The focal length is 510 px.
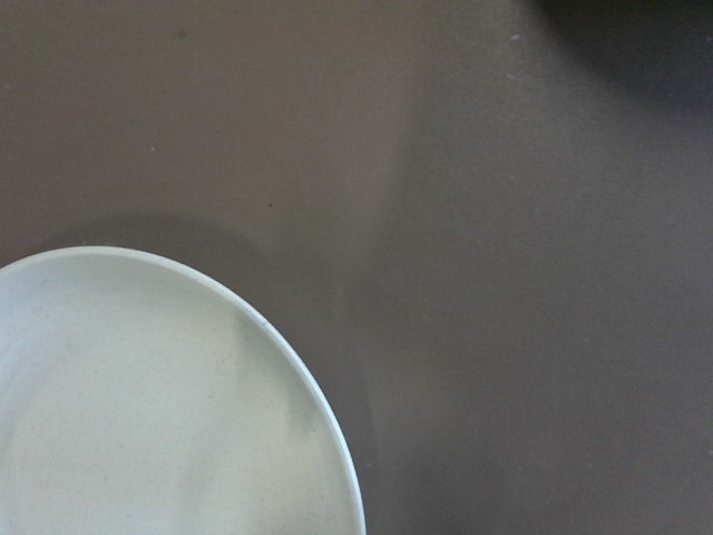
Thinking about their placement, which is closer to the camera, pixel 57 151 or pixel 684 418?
pixel 684 418

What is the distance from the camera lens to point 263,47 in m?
0.206

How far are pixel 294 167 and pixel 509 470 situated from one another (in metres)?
0.140

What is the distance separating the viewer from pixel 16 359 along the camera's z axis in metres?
0.220

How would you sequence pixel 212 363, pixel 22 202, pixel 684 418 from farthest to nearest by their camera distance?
pixel 22 202 → pixel 212 363 → pixel 684 418

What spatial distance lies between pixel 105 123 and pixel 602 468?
23.7 cm

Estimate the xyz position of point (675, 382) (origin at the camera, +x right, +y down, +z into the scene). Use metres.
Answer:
(0.109, 0.040, 0.177)

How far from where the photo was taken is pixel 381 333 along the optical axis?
7.73 inches

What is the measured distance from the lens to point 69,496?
0.219 metres

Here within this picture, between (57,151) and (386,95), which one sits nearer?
(386,95)

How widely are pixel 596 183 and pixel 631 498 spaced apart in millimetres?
111

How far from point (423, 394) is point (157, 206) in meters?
0.132

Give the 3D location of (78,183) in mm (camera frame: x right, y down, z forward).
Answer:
(-120, -36, 222)

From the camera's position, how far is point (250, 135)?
0.207 metres

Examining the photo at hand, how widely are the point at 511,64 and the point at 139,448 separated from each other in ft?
0.690

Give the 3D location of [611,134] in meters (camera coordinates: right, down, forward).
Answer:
(0.089, -0.046, 0.182)

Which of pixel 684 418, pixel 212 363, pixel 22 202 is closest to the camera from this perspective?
pixel 684 418

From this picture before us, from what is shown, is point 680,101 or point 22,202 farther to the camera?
point 22,202

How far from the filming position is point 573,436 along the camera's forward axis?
183 millimetres

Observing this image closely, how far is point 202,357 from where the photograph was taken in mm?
207

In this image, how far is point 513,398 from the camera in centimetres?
18.7

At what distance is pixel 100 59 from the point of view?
0.722 ft

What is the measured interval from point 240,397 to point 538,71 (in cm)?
16.7
